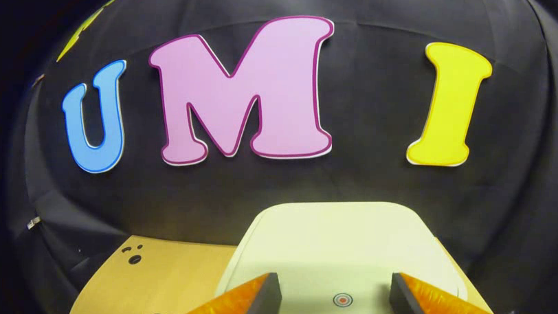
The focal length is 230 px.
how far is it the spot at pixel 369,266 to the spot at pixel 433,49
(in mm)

Approx. 400 mm.

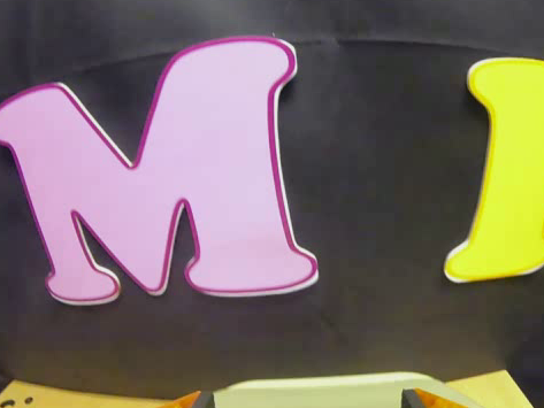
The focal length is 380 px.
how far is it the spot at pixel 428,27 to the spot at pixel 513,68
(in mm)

Approx. 98 mm.

